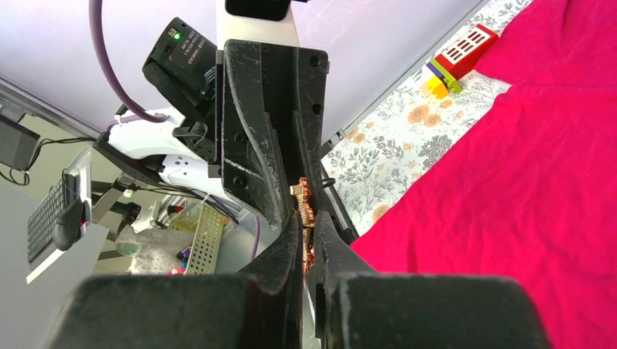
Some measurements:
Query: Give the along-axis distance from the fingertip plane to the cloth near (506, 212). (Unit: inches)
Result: 5.7 in.
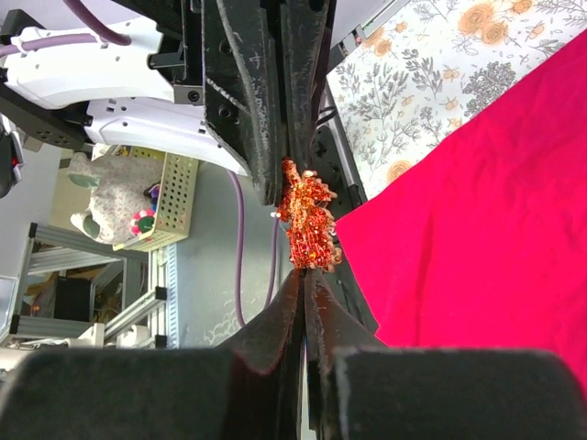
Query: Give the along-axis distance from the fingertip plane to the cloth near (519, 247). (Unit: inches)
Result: 6.0 in.
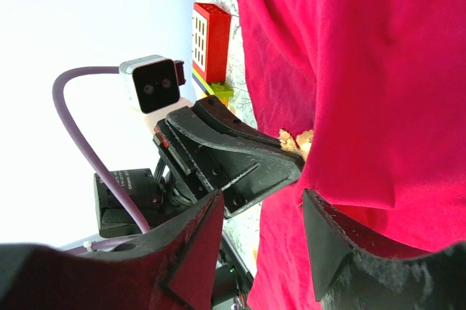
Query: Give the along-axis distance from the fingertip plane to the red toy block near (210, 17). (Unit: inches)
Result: 11.7 in.
